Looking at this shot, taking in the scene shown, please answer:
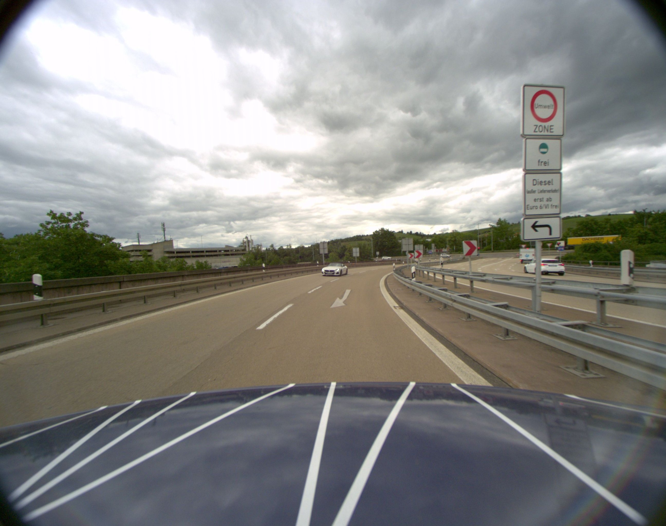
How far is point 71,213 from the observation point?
1772 cm

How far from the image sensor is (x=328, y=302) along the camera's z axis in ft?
31.5

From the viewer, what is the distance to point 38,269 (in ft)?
43.4

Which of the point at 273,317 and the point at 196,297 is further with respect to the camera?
the point at 196,297

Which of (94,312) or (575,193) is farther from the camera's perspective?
(94,312)

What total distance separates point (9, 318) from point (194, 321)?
320cm

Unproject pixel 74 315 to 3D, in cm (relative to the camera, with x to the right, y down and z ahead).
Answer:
(-754, 146, 680)

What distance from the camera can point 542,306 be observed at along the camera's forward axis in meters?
6.32

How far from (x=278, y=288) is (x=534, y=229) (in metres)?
12.2

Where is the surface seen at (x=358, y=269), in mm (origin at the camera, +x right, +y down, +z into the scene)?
(3448, 554, 33190)

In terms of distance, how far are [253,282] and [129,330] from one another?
1021cm

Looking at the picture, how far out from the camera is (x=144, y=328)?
5880 mm

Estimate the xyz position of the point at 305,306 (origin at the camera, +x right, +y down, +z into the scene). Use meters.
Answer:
(-1.05, 1.50, 8.52)

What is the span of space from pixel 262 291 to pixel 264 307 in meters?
4.32

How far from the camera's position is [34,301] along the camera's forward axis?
4.99 m

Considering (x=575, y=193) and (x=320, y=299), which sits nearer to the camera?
(x=575, y=193)

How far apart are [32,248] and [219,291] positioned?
13159 millimetres

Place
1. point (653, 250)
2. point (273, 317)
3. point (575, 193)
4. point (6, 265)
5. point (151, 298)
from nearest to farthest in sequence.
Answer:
point (575, 193)
point (273, 317)
point (151, 298)
point (6, 265)
point (653, 250)

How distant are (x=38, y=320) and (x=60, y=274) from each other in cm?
1387

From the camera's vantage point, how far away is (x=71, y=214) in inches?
694

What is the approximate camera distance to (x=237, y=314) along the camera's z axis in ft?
24.2

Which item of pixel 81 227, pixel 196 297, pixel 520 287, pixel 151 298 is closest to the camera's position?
pixel 520 287

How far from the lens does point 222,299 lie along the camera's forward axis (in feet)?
33.7
